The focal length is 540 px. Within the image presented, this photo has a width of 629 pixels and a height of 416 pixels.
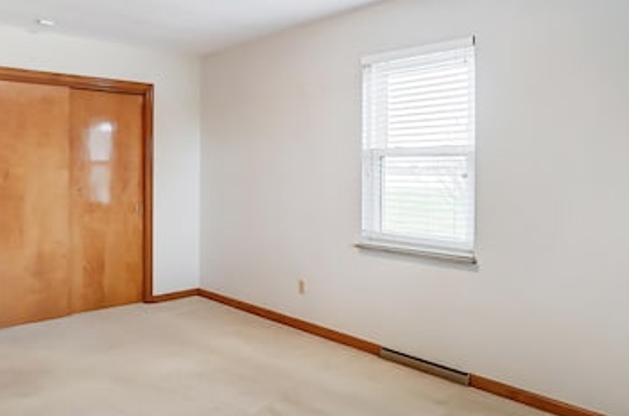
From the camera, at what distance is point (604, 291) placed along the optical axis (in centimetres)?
300

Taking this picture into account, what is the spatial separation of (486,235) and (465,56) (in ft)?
3.56

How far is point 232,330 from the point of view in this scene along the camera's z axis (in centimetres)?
440

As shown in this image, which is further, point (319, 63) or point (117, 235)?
point (117, 235)

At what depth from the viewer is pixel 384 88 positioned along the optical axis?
12.5 feet

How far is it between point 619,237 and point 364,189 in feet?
5.11

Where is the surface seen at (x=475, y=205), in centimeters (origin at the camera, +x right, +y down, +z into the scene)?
(94, -3, 343)

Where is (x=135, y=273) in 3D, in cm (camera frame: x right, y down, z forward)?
(-175, 63, 511)

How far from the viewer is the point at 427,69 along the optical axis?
141 inches

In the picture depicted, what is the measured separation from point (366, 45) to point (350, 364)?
2.21 metres

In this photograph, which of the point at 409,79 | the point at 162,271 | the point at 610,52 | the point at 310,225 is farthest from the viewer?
the point at 162,271

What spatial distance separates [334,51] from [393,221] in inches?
53.4

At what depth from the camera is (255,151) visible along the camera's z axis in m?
4.79

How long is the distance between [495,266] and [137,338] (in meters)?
2.61

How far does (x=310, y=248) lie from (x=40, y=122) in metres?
2.51

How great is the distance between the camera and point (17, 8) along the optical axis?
11.5 feet

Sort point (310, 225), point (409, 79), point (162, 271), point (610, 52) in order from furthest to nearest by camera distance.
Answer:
point (162, 271) → point (310, 225) → point (409, 79) → point (610, 52)

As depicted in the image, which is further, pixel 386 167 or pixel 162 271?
pixel 162 271

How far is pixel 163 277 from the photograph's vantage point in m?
5.25

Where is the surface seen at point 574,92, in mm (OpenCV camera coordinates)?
(1340, -619, 3021)

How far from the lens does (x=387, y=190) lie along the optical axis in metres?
3.85

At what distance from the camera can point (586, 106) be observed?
2.99 metres

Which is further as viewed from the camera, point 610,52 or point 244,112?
point 244,112
